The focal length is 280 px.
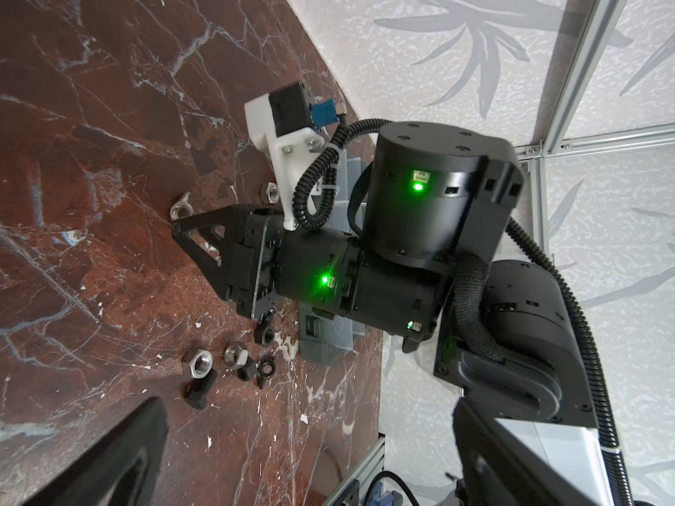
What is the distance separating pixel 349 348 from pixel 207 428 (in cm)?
23.4

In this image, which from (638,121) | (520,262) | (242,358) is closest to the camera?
(520,262)

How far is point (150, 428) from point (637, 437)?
911 mm

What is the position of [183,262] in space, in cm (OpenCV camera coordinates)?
(-14.2, 0.9, 24.8)

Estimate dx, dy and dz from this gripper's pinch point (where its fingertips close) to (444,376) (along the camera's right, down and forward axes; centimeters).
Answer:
(6.9, 1.5, 7.3)

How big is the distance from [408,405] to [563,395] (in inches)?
28.69

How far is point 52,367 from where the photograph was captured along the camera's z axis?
0.17 metres

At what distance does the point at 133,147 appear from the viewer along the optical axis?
209mm

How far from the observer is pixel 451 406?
76.2 cm

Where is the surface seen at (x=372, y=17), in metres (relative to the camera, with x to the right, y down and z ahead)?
(0.054, -0.352, 0.458)

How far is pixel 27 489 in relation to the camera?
155mm

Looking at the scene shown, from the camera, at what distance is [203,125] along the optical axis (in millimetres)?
268

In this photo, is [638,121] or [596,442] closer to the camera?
[596,442]

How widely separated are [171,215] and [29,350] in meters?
0.12

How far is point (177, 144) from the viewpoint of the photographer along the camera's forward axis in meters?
0.24

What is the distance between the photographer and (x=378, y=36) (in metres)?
0.49

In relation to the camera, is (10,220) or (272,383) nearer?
(10,220)

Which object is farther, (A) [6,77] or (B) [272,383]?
(B) [272,383]

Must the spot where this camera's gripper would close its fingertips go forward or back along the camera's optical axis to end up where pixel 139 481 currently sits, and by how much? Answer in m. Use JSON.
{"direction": "back", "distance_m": 0.018}

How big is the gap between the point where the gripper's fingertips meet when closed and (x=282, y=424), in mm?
346

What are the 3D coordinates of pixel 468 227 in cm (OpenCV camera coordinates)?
(6.4, -1.2, 14.8)

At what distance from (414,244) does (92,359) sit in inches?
8.92

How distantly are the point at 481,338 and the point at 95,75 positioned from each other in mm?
293

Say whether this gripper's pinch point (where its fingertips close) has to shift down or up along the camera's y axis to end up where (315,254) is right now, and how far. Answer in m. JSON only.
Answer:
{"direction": "up", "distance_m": 0.050}

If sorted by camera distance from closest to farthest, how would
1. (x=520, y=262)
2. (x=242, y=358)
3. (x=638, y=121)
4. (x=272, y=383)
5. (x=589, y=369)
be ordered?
(x=589, y=369), (x=520, y=262), (x=242, y=358), (x=272, y=383), (x=638, y=121)

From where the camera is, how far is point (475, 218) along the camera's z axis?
14.5 cm

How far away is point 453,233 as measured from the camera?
0.15 m
